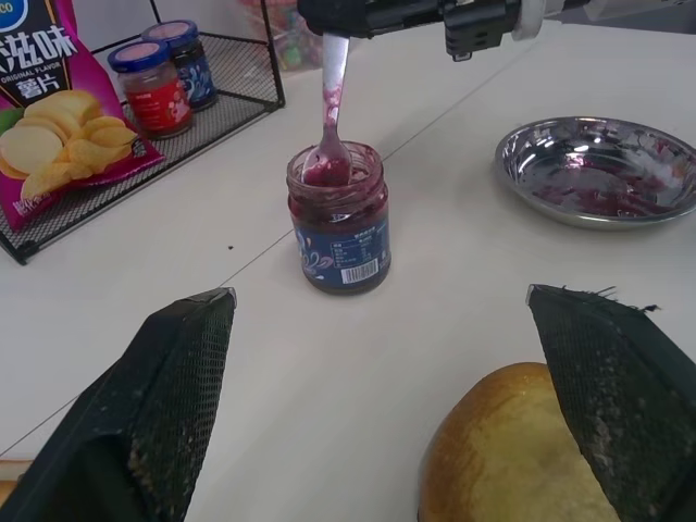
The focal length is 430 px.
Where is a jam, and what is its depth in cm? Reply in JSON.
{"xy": [342, 222], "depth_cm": 23.8}
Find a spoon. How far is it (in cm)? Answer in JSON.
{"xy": [327, 168], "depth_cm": 23.7}
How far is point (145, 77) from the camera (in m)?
0.426
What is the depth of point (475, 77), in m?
0.500
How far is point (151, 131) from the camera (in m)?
0.463
